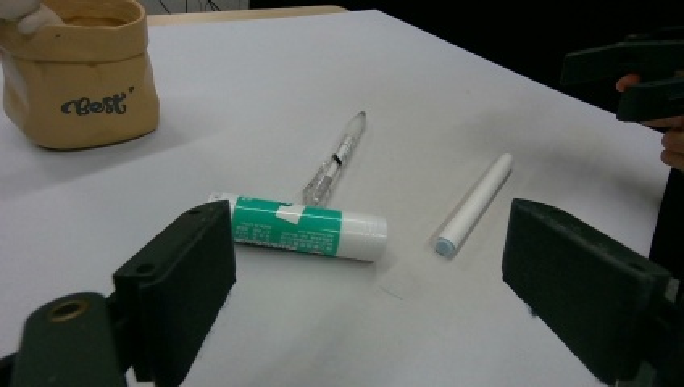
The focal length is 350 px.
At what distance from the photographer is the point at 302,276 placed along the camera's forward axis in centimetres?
18.6

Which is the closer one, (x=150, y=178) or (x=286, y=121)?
(x=150, y=178)

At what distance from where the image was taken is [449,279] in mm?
205

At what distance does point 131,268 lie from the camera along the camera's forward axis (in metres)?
0.064

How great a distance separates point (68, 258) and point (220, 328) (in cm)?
8.2

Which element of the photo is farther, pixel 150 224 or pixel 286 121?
pixel 286 121

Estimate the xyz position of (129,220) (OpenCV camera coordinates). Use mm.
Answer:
(-116, 14, 191)

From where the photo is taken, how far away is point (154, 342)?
63mm

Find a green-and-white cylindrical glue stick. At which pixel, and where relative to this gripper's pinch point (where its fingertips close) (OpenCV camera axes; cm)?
(312, 228), offset (-2.5, 1.1, 7.1)

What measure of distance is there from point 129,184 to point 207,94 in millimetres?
127

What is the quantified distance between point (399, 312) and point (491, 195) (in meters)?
0.135

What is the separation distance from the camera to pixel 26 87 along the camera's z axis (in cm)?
19.0

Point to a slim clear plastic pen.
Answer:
(336, 158)

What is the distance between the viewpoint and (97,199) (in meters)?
0.197

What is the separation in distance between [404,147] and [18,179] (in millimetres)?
263

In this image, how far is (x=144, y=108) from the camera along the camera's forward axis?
0.232 m

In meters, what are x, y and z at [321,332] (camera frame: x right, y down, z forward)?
(-0.010, 0.066, 0.165)

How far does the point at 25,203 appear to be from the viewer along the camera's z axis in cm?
18.4
